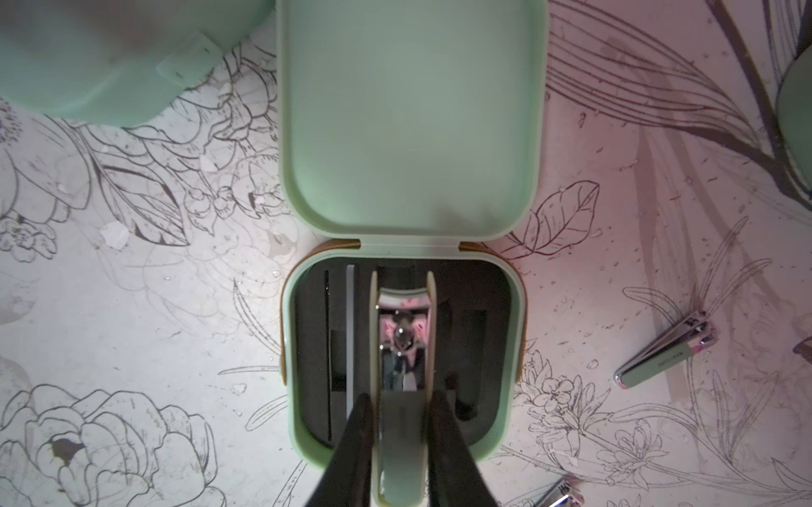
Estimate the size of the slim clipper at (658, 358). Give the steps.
Real span: about 6.1 cm
Edge pixels: (619, 386), (711, 322)
Apparent span = sqrt((711 - 619)^2 + (386 - 322)^2) = 112 px
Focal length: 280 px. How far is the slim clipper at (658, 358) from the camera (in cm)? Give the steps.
Depth = focal length * real span / apparent span = 280 * 6.1 / 112 = 15.2 cm
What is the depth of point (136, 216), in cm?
12.7
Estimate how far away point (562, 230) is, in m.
0.143
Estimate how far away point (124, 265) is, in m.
0.130
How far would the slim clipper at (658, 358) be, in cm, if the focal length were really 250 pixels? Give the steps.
Depth = focal length * real span / apparent span = 250 * 6.1 / 112 = 13.6 cm
